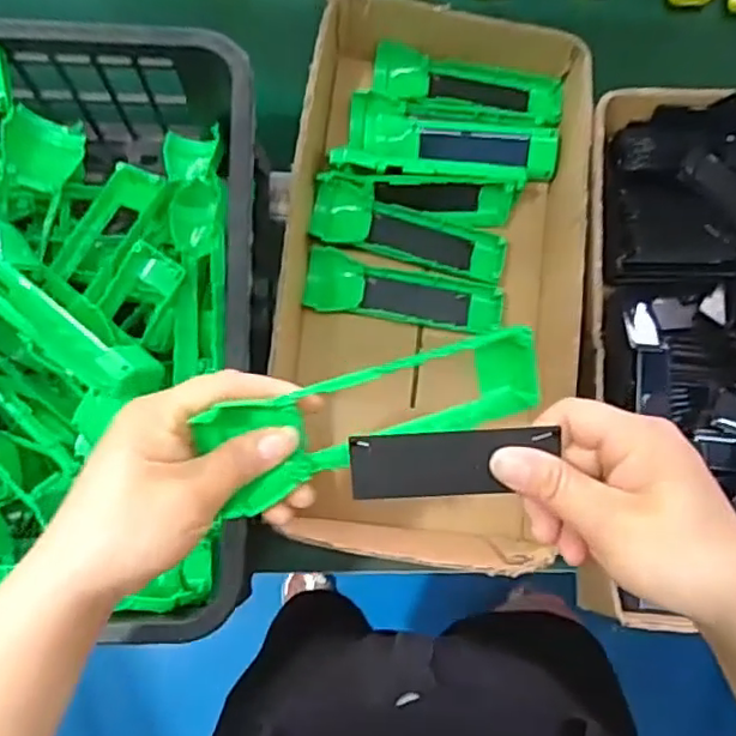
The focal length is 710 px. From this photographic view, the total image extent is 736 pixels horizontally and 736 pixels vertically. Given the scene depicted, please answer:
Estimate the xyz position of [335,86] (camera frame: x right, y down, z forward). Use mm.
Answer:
(-28, -241, 629)

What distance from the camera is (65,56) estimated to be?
0.513 metres

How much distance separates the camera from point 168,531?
0.945 ft

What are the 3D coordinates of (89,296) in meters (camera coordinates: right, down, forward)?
(-0.191, -0.048, 0.496)

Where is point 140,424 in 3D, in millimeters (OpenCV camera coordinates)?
(-93, 24, 293)

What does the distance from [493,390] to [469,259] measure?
27.2cm

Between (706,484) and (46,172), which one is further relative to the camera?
(46,172)

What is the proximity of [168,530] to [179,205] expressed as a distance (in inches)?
12.57

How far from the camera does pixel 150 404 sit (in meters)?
0.299

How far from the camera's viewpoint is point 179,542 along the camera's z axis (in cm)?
29.2

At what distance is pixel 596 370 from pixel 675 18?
1.272 feet

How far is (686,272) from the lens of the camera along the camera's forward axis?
592mm

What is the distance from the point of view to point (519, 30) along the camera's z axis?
0.582 metres

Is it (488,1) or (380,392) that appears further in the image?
(488,1)

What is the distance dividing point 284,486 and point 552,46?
45.4 centimetres

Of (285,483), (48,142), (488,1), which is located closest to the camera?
(285,483)

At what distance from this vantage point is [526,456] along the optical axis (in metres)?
0.293

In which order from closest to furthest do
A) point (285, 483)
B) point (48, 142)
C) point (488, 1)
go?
point (285, 483)
point (48, 142)
point (488, 1)

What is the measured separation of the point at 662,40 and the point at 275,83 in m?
0.373

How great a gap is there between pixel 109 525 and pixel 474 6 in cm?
59.4

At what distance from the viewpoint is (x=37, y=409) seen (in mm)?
481

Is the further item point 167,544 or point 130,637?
point 130,637

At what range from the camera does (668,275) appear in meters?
0.592
